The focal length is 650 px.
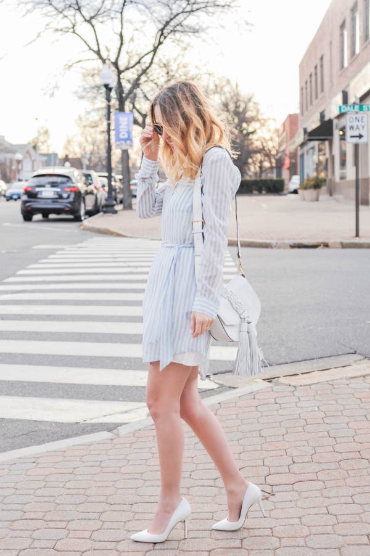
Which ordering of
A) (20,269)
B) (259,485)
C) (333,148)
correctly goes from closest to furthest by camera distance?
1. (259,485)
2. (20,269)
3. (333,148)

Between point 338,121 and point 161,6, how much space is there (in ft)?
34.8

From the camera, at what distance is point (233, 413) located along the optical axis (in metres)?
4.26

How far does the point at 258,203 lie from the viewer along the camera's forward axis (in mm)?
33000

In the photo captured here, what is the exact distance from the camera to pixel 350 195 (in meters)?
29.5

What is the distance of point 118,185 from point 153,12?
12794 mm

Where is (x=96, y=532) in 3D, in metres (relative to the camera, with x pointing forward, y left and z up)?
(2.87, 0.39, -1.12)

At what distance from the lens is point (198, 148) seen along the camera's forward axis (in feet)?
8.69

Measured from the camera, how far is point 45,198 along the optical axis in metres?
21.0

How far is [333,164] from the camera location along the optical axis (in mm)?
35969

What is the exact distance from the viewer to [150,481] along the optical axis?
3.38 m

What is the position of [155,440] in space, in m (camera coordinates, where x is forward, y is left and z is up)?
(3.92, 0.18, -0.98)

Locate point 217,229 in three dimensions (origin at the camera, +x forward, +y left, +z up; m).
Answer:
(2.60, -0.13, 0.19)

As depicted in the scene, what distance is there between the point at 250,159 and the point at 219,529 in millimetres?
76055

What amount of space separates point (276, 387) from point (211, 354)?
1.16 metres

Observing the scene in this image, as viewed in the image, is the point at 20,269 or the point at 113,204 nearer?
the point at 20,269

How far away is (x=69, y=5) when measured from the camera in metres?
26.9

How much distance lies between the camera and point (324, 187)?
38.2m

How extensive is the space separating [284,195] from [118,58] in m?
24.1

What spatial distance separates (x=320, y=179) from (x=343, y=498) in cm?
3376

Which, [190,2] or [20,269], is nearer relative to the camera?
[20,269]

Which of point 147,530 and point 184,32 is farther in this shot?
point 184,32

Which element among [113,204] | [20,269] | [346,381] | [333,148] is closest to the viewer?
[346,381]
